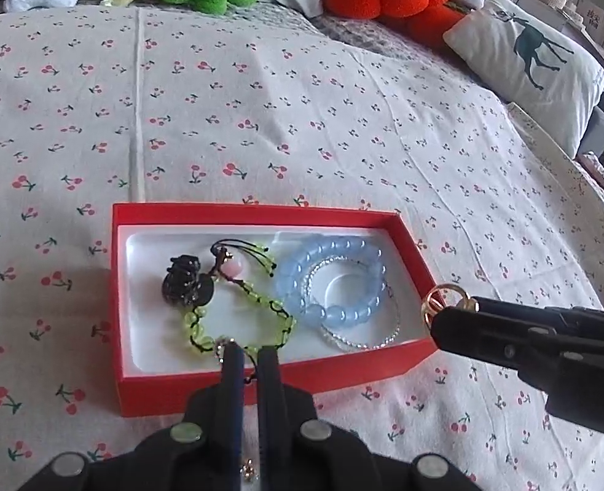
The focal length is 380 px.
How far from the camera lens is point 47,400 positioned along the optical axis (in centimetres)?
14.0

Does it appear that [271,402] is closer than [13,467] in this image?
Yes

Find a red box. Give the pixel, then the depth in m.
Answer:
[305, 377], 0.169 m

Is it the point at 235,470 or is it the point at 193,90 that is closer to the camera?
the point at 235,470

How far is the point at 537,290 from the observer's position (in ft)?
1.162

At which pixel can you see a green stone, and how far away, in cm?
(198,337), 16.2 cm

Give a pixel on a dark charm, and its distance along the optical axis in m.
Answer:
[187,281], 0.160 m

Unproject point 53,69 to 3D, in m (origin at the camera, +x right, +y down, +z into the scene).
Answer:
(-0.226, -0.173, 0.271)

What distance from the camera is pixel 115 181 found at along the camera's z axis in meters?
0.239

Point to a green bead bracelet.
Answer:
[246,306]

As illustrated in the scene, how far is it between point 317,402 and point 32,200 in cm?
22.2

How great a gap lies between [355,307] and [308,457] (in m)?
0.137

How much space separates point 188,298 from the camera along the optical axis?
0.162 metres

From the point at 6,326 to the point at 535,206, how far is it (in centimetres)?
60.1

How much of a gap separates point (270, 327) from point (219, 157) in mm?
156

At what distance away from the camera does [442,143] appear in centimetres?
47.2

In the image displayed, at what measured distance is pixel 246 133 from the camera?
325mm

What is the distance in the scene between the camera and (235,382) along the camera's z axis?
9.6 centimetres

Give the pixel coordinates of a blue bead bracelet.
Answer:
(329, 276)

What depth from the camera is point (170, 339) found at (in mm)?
156

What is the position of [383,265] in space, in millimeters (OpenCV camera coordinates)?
(51, 12, 231)

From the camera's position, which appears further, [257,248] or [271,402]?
[257,248]
